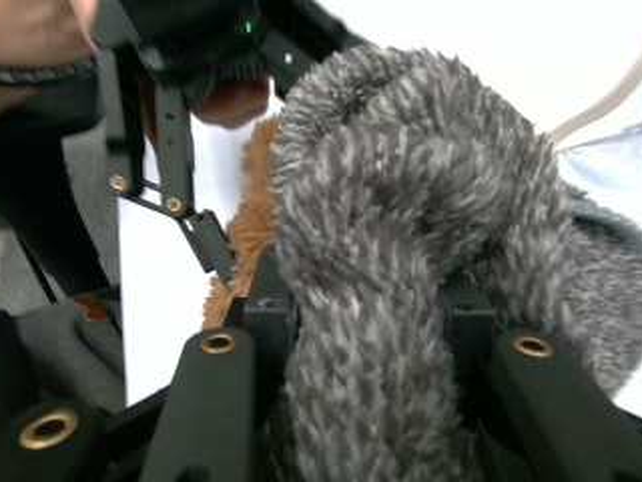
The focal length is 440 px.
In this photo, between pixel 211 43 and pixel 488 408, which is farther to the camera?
pixel 211 43

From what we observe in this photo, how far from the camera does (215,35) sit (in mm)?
167

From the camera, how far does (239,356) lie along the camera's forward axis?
0.07 metres

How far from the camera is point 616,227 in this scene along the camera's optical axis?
105 mm

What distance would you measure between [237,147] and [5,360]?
0.23 metres

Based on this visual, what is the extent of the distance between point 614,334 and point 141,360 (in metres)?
0.24

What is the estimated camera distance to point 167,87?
6.59 inches

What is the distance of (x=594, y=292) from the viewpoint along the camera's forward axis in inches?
4.04

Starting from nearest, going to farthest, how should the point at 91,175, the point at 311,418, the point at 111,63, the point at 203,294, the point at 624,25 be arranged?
the point at 311,418 → the point at 111,63 → the point at 203,294 → the point at 624,25 → the point at 91,175

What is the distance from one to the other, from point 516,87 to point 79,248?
0.47 m

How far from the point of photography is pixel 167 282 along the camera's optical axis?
0.28m

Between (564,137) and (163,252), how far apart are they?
296 millimetres

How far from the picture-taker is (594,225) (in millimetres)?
105

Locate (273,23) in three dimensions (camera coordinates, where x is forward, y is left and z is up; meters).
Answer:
(0.178, 0.020, 0.090)

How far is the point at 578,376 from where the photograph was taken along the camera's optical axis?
0.06 meters

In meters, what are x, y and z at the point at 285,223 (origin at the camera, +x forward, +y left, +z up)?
(0.080, 0.007, 0.003)

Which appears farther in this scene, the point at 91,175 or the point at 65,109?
the point at 91,175

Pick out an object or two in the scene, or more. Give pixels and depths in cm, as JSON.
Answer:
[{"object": "grey garment", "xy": [384, 302], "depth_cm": 7.2}]
